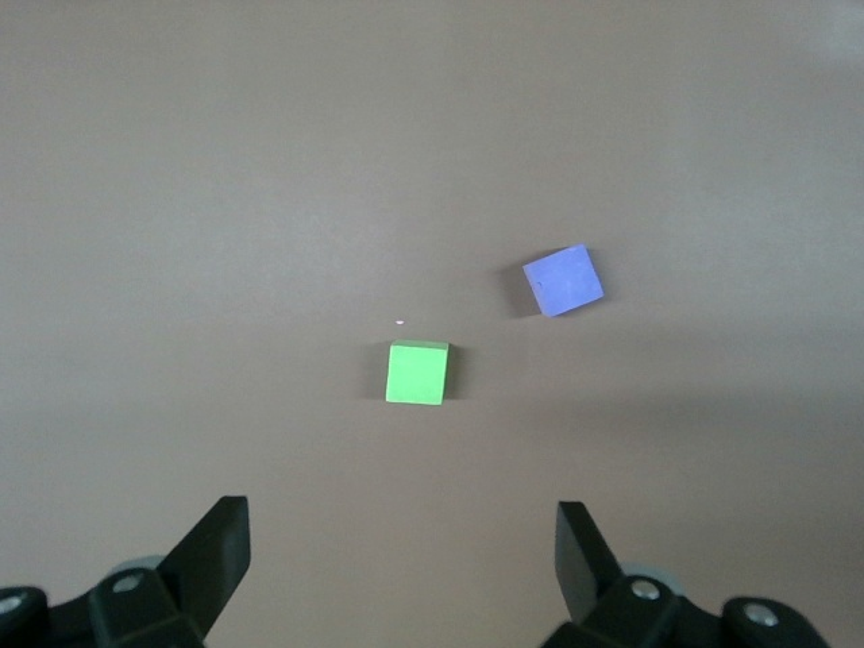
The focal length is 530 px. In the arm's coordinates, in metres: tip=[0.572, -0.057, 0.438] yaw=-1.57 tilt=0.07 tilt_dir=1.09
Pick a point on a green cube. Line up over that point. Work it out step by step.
Green cube: at (419, 363)
Where the gripper would land: (453, 362)
Gap right in the image ≈ -0.033 m
Gap up in the image ≈ 0.006 m
Image right, in the arm's axes = (cos(yaw), sin(yaw)) = (cos(-1.57), sin(-1.57)) = (0.001, -1.000)
Image up, in the arm's axes = (-sin(yaw), cos(yaw)) = (1.000, 0.001)
Move = gap right × image right + gap up × image up = -0.033 × (0.001, -1.000) + 0.006 × (1.000, 0.001) = (0.006, 0.033) m
Target = tip + move = (0.572, -0.057) + (0.006, 0.033) = (0.578, -0.024) m
Length of the move = √(0.006² + 0.033²) = 0.034 m
Lined up before the move (within 0.02 m)? 0.034 ≥ 0.02, so no
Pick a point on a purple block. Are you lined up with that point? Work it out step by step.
Purple block: at (562, 277)
Where the gripper would land: (453, 362)
Gap right in the image ≈ 0.115 m
Gap up in the image ≈ 0.094 m
Image right, in the arm's axes = (cos(yaw), sin(yaw)) = (cos(-1.57), sin(-1.57)) = (0.001, -1.000)
Image up, in the arm's axes = (-sin(yaw), cos(yaw)) = (1.000, 0.001)
Move = gap right × image right + gap up × image up = 0.115 × (0.001, -1.000) + 0.094 × (1.000, 0.001) = (0.094, -0.115) m
Target = tip + move = (0.572, -0.057) + (0.094, -0.115) = (0.666, -0.172) m
Length of the move = √(0.094² + (-0.115)²) = 0.149 m
Lined up (within 0.02 m)? 0.149 ≥ 0.02, so no
